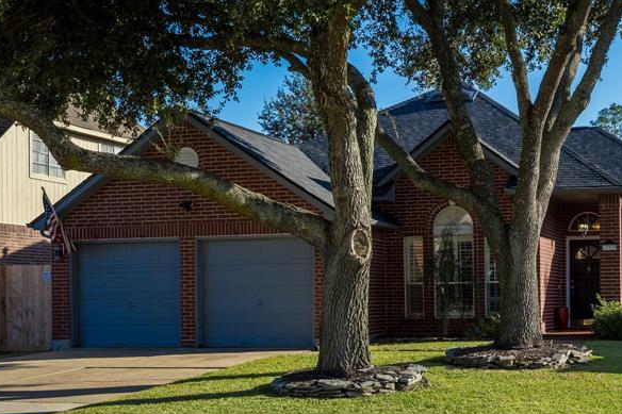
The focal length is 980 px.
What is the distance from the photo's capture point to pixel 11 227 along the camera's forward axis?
1025 inches

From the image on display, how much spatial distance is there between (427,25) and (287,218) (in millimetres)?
5000

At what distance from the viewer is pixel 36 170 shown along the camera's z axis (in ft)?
88.1

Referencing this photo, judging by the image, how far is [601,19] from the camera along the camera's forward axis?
1826 centimetres

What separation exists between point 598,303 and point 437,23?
10.4m

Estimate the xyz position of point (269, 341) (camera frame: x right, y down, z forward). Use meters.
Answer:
(-0.87, 2.86, 20.85)

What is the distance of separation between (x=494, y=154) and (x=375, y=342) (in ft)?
15.8

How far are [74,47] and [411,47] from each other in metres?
6.85

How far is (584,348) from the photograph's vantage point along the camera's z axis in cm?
1601

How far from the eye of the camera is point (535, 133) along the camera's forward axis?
15.9m

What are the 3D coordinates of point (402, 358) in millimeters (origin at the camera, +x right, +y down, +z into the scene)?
(1539, 2559, 16413)

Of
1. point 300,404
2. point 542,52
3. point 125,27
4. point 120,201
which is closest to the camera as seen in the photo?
point 300,404

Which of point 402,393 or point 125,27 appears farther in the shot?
point 125,27

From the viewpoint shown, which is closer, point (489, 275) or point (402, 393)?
point (402, 393)

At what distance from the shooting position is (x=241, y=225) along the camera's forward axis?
21007 mm

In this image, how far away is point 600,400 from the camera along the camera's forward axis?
37.2 ft

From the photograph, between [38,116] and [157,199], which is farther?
[157,199]

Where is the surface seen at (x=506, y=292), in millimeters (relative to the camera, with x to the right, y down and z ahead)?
(3203, 1393, 15842)

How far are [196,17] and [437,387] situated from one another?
659cm

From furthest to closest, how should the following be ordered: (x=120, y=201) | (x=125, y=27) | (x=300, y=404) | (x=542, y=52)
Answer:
(x=120, y=201)
(x=542, y=52)
(x=125, y=27)
(x=300, y=404)

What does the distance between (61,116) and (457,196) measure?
6583 mm

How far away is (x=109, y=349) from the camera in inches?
847

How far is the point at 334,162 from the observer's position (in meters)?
13.4
